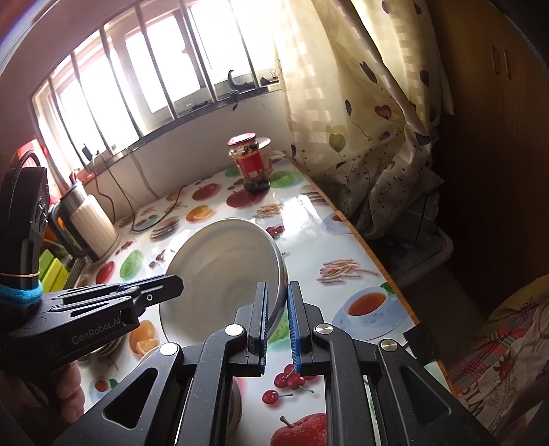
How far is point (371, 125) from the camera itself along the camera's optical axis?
46.7 centimetres

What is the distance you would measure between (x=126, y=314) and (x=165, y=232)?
0.438 meters

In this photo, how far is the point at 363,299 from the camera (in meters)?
0.239

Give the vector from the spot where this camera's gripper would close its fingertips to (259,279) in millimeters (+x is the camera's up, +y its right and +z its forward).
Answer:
(6, -11, 12)

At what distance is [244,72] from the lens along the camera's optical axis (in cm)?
55.1

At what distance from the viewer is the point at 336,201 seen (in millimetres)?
586

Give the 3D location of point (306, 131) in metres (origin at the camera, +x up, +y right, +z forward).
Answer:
(0.280, 0.090, 0.530)

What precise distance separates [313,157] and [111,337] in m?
0.590

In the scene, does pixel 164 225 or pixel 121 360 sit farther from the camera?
pixel 164 225

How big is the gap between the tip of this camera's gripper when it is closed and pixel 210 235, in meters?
0.072

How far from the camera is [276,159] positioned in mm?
621

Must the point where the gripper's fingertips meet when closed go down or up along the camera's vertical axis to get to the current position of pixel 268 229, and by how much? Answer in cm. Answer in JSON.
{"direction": "up", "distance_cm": 4.5}

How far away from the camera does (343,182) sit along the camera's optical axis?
540 millimetres

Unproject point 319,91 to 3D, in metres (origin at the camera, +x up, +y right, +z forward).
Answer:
(0.344, 0.109, 0.419)

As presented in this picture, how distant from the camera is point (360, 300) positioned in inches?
9.46

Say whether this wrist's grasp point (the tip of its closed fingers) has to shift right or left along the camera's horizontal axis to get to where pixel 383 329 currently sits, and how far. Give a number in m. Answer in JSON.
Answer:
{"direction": "right", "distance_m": 0.126}

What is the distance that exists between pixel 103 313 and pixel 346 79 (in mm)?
634

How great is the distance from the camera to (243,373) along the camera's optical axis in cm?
6.3

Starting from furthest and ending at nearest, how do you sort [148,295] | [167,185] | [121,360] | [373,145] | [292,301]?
[167,185] > [373,145] > [121,360] > [148,295] > [292,301]

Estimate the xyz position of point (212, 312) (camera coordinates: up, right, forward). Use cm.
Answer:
(-6.0, -4.7, 14.9)

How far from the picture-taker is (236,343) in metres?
0.071

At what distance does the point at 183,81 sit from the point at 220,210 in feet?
1.678

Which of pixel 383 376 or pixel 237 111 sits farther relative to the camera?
pixel 237 111

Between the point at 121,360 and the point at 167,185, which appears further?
the point at 167,185

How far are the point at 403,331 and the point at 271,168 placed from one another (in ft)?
1.636

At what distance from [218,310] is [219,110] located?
0.618 metres

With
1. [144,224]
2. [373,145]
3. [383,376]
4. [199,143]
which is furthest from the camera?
[199,143]
